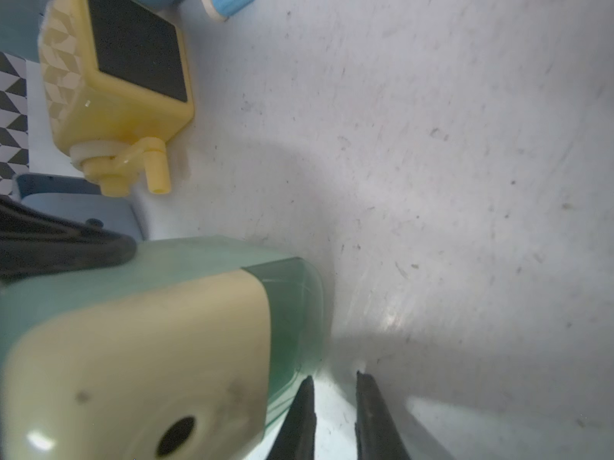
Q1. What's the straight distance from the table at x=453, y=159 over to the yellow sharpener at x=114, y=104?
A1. Best guess: 14.7 centimetres.

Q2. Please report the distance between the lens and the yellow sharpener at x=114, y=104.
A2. Maybe 12.6 centimetres.

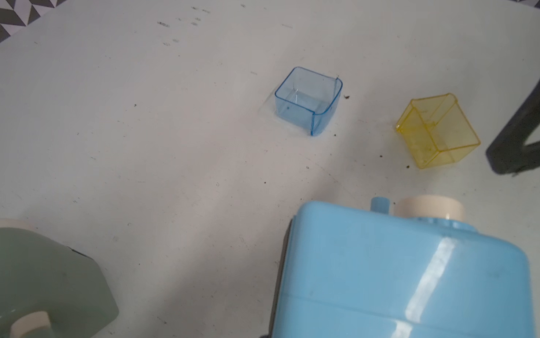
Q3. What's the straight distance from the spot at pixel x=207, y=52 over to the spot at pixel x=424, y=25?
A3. Best guess: 30.3 centimetres.

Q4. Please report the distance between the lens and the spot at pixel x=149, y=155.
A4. Maybe 25.5 centimetres.

